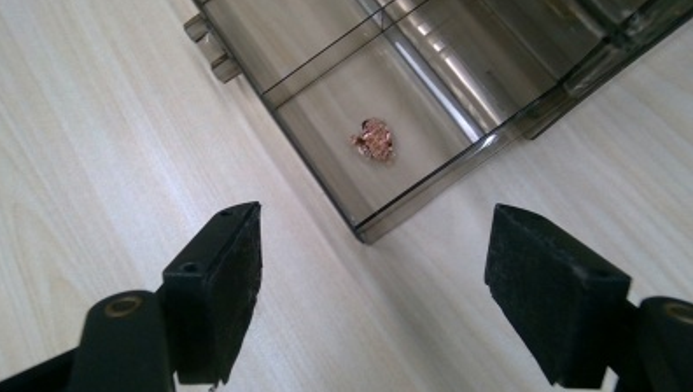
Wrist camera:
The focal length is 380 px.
I'd like the distance from the camera to point (641, 39). Answer in cm.

About 10.2 cm.

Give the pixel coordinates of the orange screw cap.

I can't see the orange screw cap here.

Is it more than 10 cm from the camera to the drawer seen at (422, 104)? (yes/no)

Yes.

